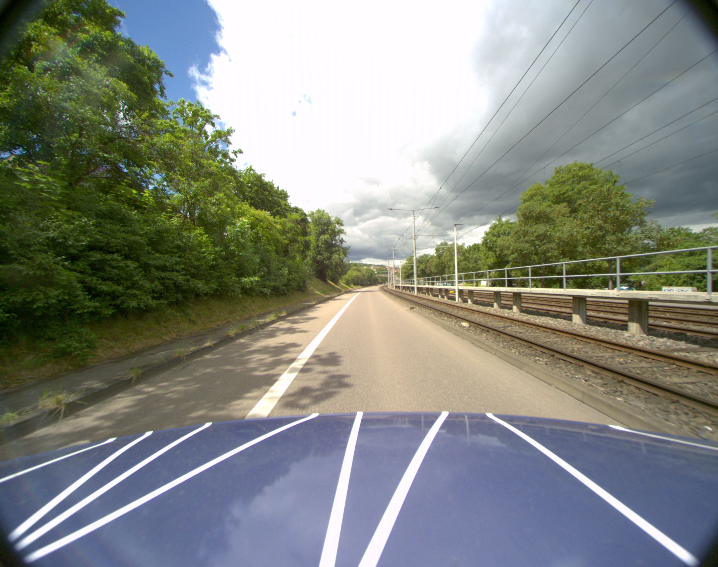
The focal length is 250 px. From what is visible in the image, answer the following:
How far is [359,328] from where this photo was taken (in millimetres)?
9411

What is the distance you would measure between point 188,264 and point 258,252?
836 cm

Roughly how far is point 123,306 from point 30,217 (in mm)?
2366

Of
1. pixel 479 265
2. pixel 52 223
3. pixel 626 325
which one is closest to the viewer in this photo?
pixel 52 223

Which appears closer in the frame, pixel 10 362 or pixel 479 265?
pixel 10 362

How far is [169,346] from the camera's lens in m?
6.63

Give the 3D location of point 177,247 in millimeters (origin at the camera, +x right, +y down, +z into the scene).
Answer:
(-6023, -1270, 8322)

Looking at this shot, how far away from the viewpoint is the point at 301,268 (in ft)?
77.3

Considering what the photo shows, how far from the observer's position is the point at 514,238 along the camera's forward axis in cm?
2713

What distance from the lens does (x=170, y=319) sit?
296 inches

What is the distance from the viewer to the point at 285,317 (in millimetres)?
11928

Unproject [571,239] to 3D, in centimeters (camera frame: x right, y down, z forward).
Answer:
(1696, -375, 2027)

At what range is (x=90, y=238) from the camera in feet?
17.8

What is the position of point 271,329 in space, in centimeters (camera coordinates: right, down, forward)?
(-342, 166, 971)

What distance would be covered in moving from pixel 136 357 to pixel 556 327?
11557 mm

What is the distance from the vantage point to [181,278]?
25.3 feet

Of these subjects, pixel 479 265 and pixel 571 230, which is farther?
pixel 479 265

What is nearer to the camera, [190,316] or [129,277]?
[129,277]

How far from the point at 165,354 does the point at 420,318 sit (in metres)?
9.03

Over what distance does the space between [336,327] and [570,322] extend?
850 centimetres

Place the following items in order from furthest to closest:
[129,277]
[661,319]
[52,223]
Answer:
[661,319], [129,277], [52,223]

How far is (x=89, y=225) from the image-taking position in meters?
6.08

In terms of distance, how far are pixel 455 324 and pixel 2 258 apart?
1064 centimetres
